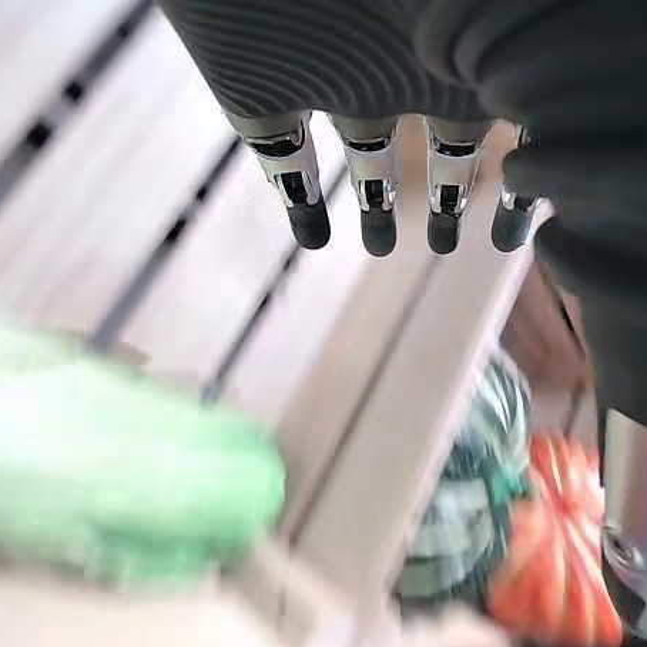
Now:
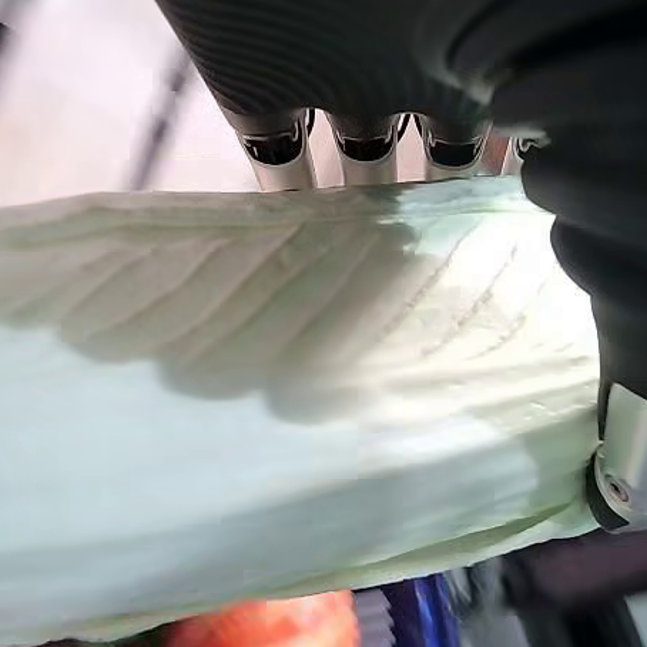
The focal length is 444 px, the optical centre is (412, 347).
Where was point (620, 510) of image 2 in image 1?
on the gripper
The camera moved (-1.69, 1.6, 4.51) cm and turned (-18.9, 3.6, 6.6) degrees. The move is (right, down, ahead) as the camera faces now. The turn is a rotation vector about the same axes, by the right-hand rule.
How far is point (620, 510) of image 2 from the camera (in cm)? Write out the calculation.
Same point in image 1: it moves with the camera, so can't triangulate
Depth ≈ 9.2 cm
